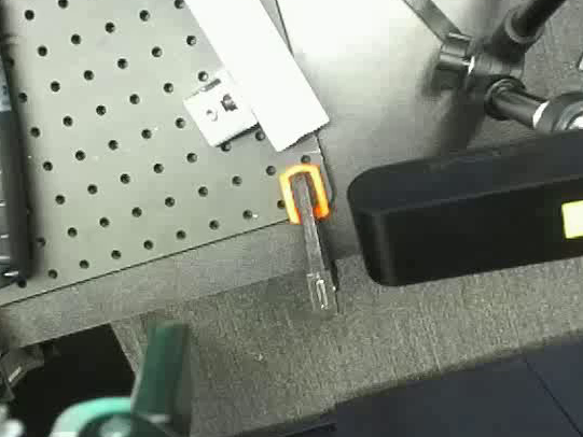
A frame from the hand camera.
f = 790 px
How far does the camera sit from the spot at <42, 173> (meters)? I'd estimate 0.571m.
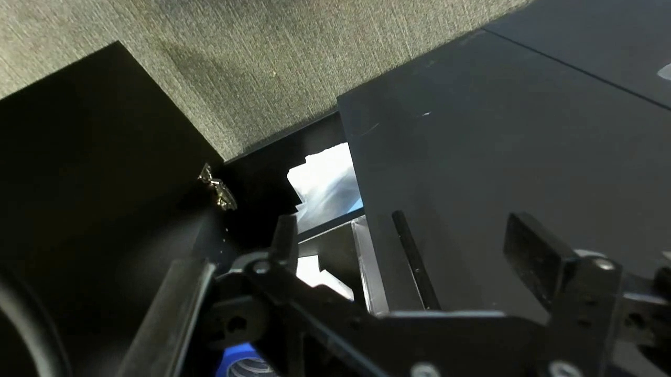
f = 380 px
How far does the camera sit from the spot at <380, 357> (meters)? I'd estimate 0.072m.
